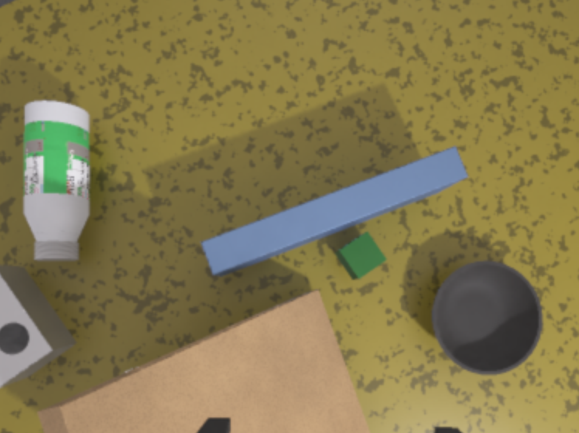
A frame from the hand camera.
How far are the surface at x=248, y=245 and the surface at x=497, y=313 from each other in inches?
8.8in

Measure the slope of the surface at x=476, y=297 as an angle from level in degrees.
0 degrees

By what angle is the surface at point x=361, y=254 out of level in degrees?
0 degrees

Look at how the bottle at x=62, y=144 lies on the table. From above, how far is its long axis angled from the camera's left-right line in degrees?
88 degrees

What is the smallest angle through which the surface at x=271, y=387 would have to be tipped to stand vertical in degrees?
36 degrees

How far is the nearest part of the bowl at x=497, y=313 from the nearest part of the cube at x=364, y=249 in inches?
1.9in

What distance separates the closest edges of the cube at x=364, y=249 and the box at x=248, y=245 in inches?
0.4in

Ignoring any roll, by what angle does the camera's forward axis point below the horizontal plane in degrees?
81 degrees

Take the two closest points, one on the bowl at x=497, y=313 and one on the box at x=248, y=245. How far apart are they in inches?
2.5in

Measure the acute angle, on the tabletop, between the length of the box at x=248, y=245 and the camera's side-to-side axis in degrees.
21 degrees

